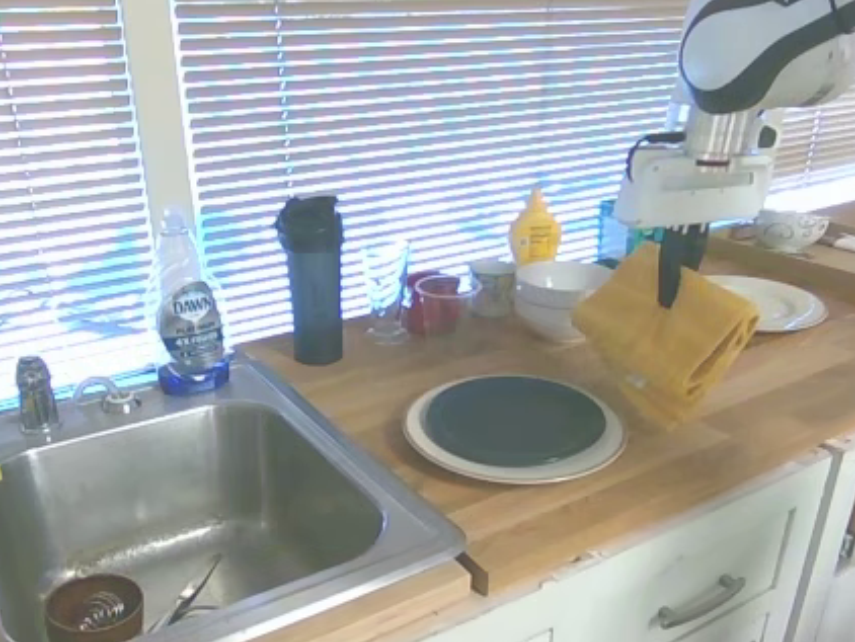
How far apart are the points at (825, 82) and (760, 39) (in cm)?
10.7
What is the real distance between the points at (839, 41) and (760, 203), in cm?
22.8
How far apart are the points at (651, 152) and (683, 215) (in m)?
0.083
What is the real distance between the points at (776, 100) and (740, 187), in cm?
17.9
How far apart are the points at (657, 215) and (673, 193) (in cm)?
2.9
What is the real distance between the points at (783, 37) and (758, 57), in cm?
2.3
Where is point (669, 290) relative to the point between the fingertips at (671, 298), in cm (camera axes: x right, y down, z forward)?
-0.7, -0.8, -1.1
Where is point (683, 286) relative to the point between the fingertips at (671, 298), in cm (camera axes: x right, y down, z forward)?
0.8, -1.2, -1.5
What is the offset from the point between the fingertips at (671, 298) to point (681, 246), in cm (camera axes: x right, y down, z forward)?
-0.5, -5.5, -4.2
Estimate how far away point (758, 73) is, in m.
0.681
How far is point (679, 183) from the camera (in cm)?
85.5
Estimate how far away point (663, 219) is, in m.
0.862
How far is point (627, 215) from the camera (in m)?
0.849
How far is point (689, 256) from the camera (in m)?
0.910
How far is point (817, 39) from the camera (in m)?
0.642
